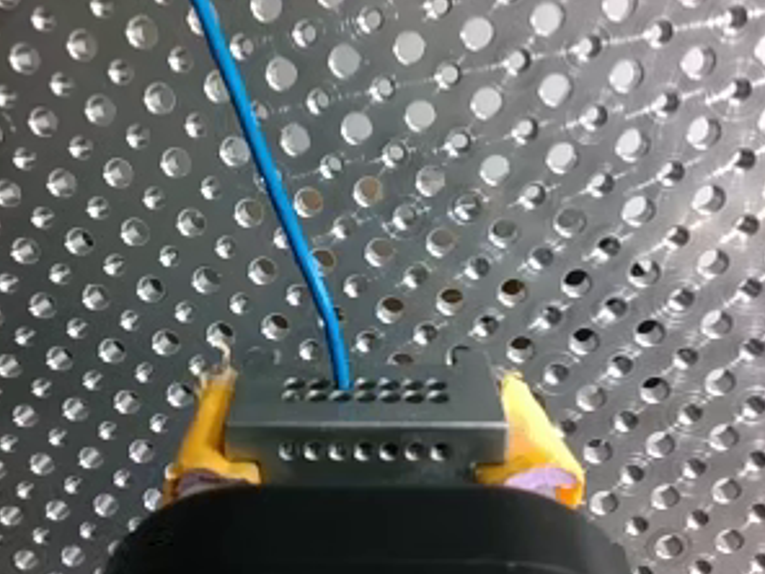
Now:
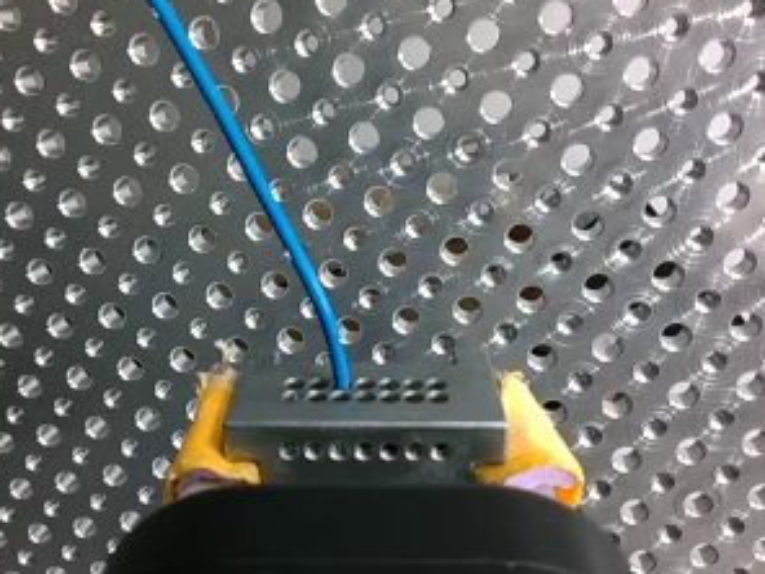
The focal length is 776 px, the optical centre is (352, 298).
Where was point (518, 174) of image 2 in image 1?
[504, 170]
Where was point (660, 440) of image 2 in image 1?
[631, 433]
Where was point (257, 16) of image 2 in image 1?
[256, 4]
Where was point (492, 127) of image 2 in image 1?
[482, 123]
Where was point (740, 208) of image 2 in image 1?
[715, 210]
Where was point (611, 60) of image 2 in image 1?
[598, 62]
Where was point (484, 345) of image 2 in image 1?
[464, 336]
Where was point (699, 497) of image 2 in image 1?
[666, 490]
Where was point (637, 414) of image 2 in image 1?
[609, 407]
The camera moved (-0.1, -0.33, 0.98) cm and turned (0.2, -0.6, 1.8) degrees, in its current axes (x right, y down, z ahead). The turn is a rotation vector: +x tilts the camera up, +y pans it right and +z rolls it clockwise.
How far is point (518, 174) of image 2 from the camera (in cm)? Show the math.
In image 1: (504, 170)
Lens distortion: small
With the camera's turn undone = (504, 170) rotated by (-0.2, 0.6, -1.8) degrees = (508, 168)
Parallax in x = 508 − 518 = -10 px
Pixels from centre = 508 − 352 = 156 px
Depth = (focal length × move right − pixels from centre × move ahead) ÷ parallax = (776 × (-0.1) − 156 × 0.98) ÷ (-10) = (-77.6 − 152.88) ÷ (-10) = -230.48 ÷ (-10) = 23.0 cm
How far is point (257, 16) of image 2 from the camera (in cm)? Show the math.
In image 1: (256, 4)
Lens distortion: small
With the camera's turn undone = (256, 4) rotated by (-0.2, 0.6, -1.8) degrees = (255, 10)
Parallax in y = 10 − 16 = -6 px, too small to triangulate
Depth ≈ 23.0 cm
